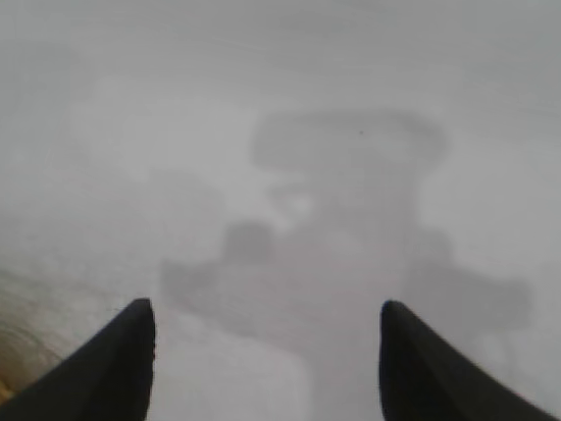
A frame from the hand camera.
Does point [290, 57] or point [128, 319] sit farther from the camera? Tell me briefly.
Point [290, 57] is the farther one.

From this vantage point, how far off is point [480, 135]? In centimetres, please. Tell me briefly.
Maybe 25.8 centimetres.

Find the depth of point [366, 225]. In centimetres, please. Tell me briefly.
It's about 26.5 centimetres away.

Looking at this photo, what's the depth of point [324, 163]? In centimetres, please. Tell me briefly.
I'd say 26.9 centimetres.

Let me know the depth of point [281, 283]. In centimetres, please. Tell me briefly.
That's 26.9 centimetres.

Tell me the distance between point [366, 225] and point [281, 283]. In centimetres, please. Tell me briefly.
Straight line: 5.3 centimetres.

